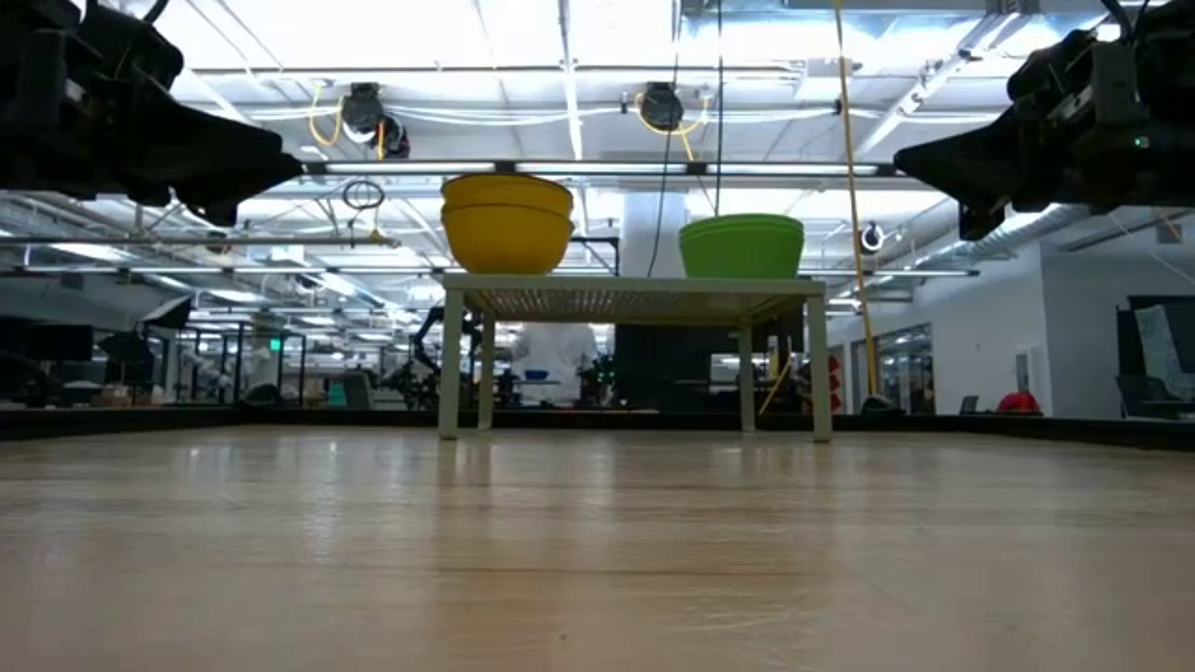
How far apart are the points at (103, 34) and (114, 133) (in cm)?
8.2
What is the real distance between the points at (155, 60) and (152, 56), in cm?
0.4
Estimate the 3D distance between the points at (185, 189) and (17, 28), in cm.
12.3
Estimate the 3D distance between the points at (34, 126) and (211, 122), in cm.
8.3
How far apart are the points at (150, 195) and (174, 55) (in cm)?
9.7
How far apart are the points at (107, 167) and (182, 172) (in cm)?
4.7
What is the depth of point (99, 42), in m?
0.365
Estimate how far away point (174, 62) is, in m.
0.411
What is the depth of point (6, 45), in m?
0.368
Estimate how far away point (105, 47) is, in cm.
36.5
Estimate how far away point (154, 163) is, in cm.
34.8
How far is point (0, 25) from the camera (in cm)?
36.7
